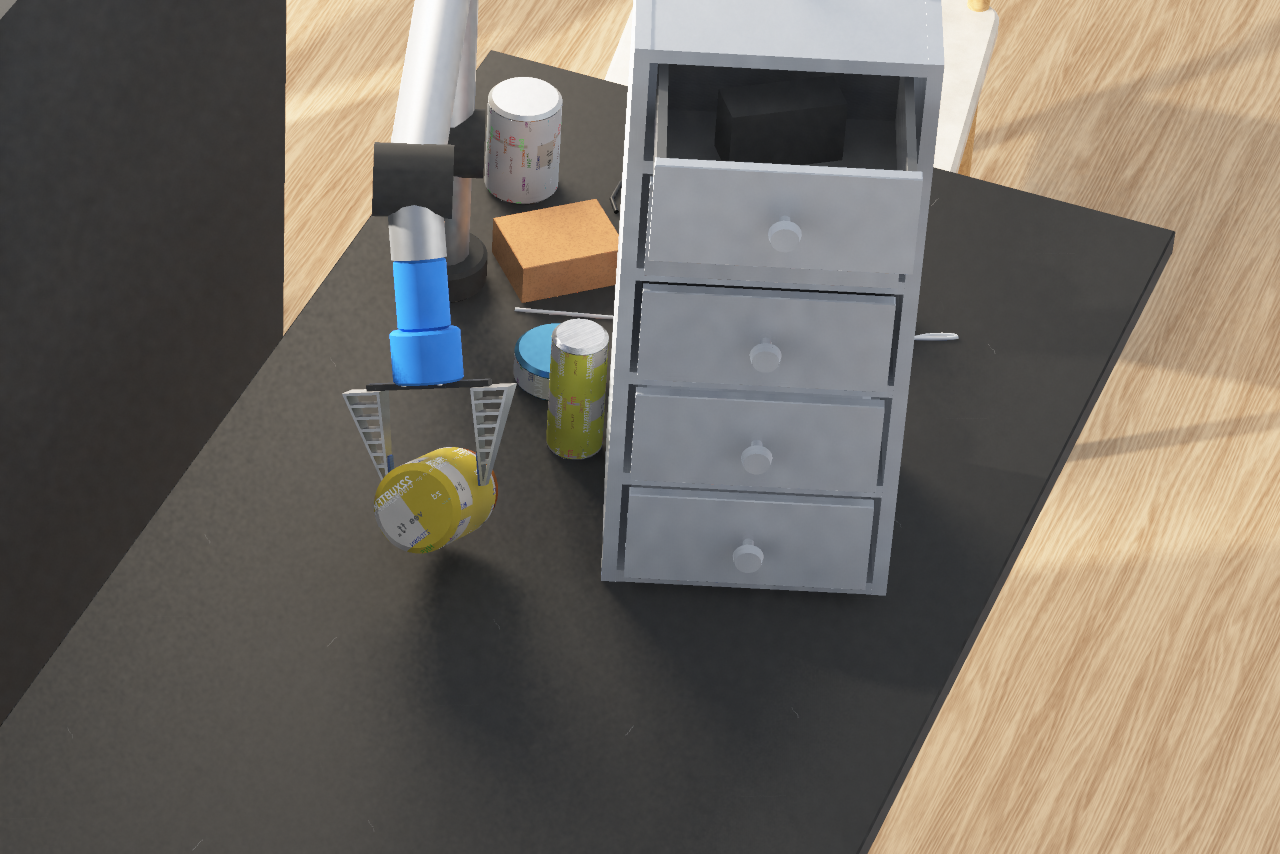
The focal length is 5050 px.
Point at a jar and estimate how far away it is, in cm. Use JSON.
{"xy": [433, 500], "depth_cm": 450.3}
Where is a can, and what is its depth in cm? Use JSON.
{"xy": [577, 389], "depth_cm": 468.4}
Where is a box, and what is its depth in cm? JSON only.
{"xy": [556, 250], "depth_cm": 492.3}
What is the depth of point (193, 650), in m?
4.509
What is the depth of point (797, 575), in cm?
458.8
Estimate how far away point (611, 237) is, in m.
4.944
